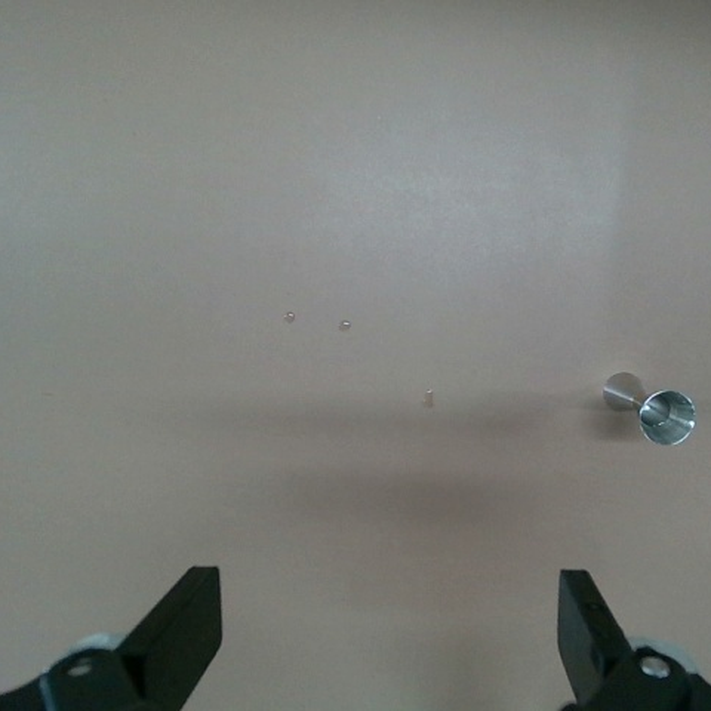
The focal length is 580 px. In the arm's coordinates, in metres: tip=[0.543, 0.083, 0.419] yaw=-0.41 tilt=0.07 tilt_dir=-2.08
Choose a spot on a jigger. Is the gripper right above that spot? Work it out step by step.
Jigger: at (665, 414)
Where the gripper would land: (421, 357)
Offset right in the image ≈ 0.221 m
Offset up in the image ≈ -0.045 m
Image right, in the arm's axes = (cos(yaw), sin(yaw)) = (cos(-0.41), sin(-0.41)) = (0.917, -0.399)
Image up, in the arm's axes = (-sin(yaw), cos(yaw)) = (0.399, 0.917)
Move = offset right × image right + offset up × image up = 0.221 × (0.917, -0.399) + (-0.045) × (0.399, 0.917) = (0.185, -0.129) m
New position = tip + move = (0.543, 0.083) + (0.185, -0.129) = (0.728, -0.046) m
Distance to move = √(0.185² + (-0.129)²) = 0.226 m
Lined up (within 0.02 m)? 0.226 ≥ 0.02, so no
